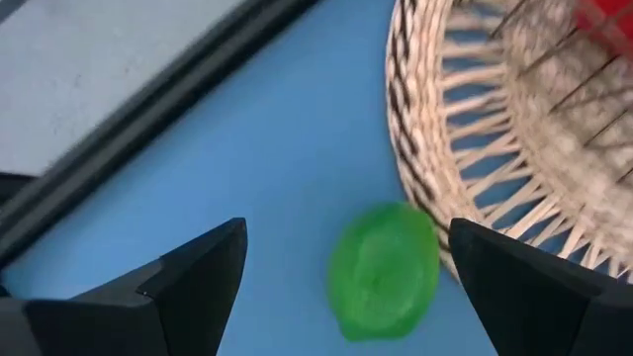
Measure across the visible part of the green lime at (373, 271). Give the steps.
Real span ≈ 5.3 cm
Edges: (327, 271), (438, 271)
Span in the image = 438 - 327 = 111 px
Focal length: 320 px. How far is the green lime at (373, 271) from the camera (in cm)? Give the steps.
Depth = focal length · real span / span in the image = 320 · 5.3 / 111 = 15.3 cm
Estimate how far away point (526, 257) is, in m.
0.074
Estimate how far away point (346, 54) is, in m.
0.176
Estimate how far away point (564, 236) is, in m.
0.165
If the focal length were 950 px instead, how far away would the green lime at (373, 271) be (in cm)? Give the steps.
Depth = focal length · real span / span in the image = 950 · 5.3 / 111 = 45.4 cm
